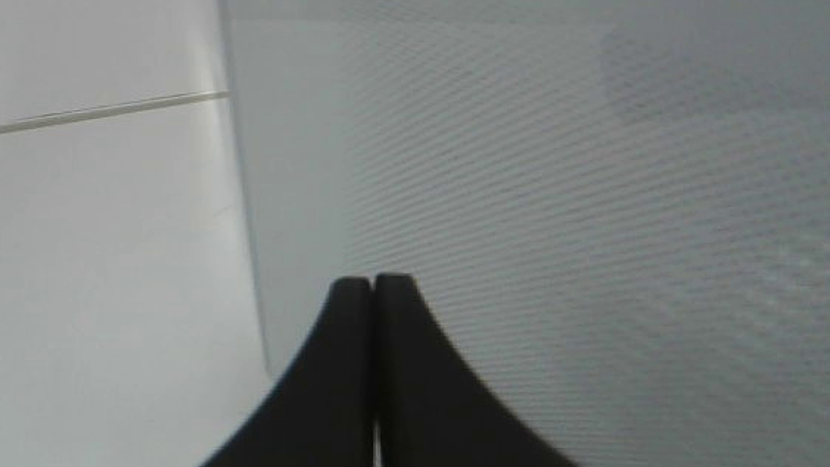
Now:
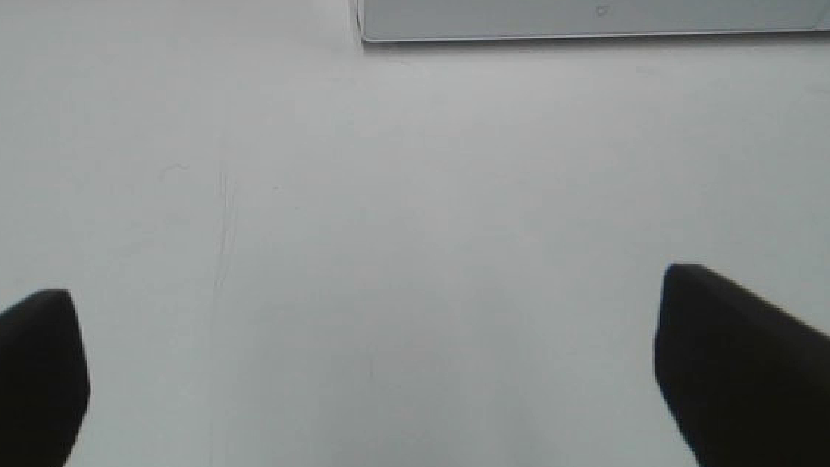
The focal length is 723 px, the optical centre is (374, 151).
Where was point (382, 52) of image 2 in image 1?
hidden
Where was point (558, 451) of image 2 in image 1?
out of view
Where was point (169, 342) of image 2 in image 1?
out of view
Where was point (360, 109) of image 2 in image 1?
out of view
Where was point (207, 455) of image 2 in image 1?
out of view
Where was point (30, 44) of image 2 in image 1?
out of view
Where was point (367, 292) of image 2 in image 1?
out of view
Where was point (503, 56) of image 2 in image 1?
hidden
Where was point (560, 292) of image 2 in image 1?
out of view
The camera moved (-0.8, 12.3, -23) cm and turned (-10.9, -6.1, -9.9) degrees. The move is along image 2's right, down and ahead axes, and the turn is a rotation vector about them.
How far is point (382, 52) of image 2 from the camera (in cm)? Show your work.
Match in image 1: hidden, so can't triangulate
Estimated depth ≈ 54.9 cm
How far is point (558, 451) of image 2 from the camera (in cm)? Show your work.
Match in image 1: out of view, so can't triangulate
Estimated depth ≈ 36.1 cm
